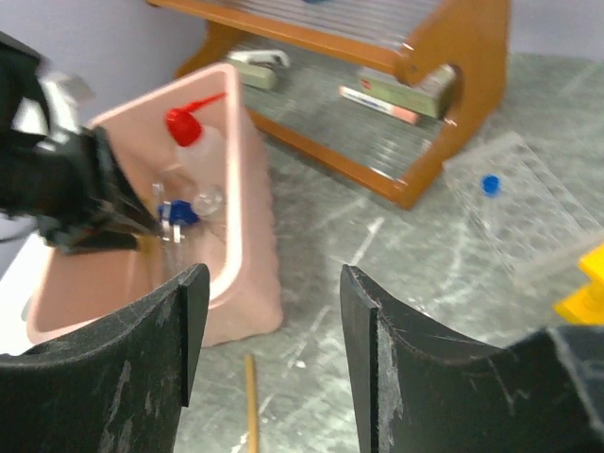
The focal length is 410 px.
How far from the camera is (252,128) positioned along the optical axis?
468 mm

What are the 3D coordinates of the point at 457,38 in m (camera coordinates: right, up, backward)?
(0.132, 0.160, -0.350)

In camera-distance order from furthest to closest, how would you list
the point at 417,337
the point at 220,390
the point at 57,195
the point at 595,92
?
the point at 595,92 > the point at 220,390 > the point at 57,195 > the point at 417,337

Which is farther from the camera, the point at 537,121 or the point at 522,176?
the point at 537,121

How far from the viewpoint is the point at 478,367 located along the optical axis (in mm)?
44

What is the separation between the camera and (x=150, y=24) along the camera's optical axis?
2.338 feet

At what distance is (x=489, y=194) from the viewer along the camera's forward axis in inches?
13.27

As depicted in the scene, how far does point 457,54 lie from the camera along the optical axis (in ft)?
1.19

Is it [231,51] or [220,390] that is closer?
[220,390]

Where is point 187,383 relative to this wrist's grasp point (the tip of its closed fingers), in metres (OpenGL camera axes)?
(-0.024, -0.029, 0.029)

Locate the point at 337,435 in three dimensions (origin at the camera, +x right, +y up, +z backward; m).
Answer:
(0.030, -0.180, -0.354)

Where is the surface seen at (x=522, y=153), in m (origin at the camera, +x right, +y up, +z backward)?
(0.226, 0.075, -0.425)

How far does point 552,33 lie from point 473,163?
0.649 ft

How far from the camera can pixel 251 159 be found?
1.424ft

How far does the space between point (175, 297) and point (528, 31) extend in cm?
53.5

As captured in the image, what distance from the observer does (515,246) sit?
0.38 meters

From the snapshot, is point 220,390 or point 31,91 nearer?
point 31,91

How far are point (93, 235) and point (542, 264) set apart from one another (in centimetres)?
40.2

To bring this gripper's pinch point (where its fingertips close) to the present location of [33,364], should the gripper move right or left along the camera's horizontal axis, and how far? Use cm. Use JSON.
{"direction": "left", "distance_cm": 2.6}

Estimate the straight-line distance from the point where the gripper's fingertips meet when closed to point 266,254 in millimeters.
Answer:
266

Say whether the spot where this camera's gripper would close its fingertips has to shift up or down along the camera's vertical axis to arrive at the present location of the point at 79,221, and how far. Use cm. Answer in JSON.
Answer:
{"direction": "up", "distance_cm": 2.2}

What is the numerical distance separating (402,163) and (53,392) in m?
0.46

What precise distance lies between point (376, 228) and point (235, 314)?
0.18 meters

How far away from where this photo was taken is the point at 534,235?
379 millimetres

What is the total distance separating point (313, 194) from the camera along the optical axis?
19.75 inches

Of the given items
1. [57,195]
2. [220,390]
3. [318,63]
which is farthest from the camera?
[318,63]

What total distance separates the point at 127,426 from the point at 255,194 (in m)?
0.34
